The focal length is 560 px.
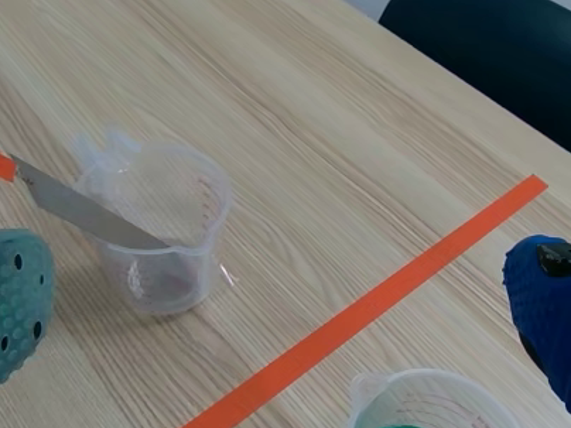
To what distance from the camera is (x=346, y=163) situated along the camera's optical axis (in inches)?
19.72

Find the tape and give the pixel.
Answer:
[294,365]

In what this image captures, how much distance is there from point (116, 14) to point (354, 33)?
0.264 metres

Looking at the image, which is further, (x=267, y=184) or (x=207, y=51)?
(x=207, y=51)

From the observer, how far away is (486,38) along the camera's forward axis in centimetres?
61.2

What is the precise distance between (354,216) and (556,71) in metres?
0.301

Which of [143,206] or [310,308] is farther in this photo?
[143,206]

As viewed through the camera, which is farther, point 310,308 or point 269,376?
point 310,308

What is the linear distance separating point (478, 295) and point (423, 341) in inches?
2.56

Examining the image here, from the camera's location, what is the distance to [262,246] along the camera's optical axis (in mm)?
431

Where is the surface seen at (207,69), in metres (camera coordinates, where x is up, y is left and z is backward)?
(0.145, 0.078, -0.575)

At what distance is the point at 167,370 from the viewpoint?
0.357m

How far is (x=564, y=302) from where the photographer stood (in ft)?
0.301

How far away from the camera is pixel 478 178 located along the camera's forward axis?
50.3cm

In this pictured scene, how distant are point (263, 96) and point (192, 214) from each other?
16.6cm

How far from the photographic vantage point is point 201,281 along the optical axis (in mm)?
357

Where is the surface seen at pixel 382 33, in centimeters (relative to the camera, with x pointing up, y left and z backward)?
(21.4, -11.5, -65.7)

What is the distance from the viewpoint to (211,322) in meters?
0.383
